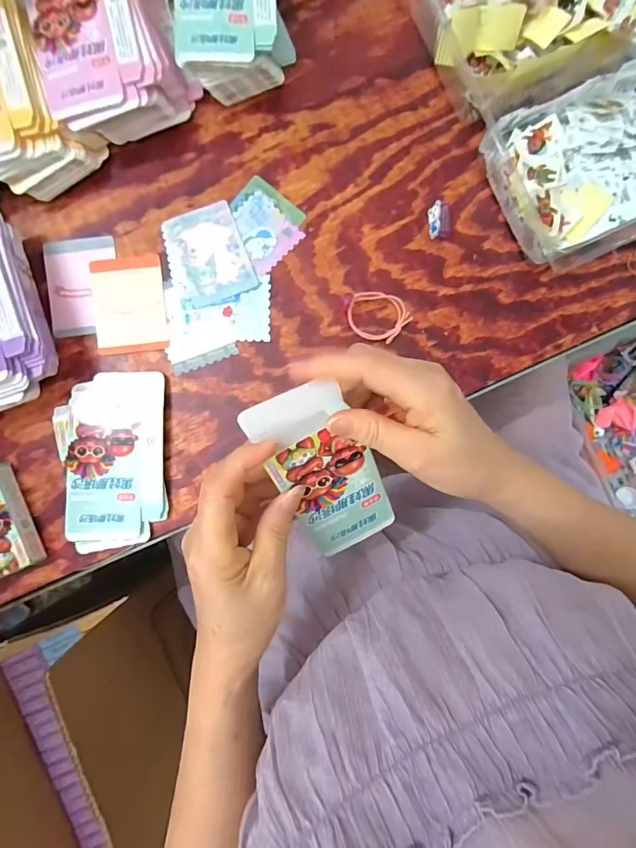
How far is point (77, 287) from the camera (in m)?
0.385
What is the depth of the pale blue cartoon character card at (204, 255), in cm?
39.2
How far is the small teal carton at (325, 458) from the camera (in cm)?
29.0
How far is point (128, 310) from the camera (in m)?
0.385
